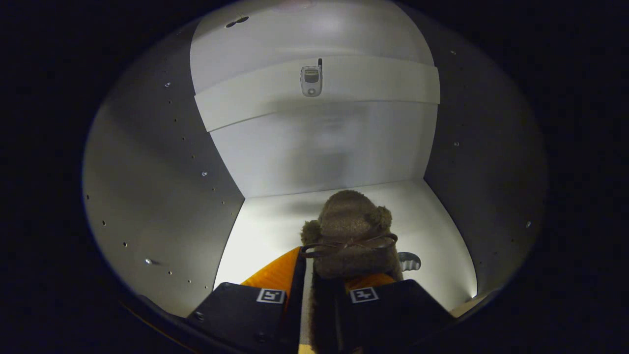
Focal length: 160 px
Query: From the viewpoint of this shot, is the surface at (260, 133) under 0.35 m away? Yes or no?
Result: yes
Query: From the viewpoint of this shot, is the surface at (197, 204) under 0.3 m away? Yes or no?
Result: yes
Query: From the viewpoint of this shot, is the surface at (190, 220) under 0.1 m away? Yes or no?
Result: no
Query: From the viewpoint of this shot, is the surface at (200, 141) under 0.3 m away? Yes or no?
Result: yes
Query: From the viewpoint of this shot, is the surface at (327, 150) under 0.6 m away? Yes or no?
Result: yes
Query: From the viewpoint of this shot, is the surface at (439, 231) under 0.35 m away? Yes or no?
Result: yes
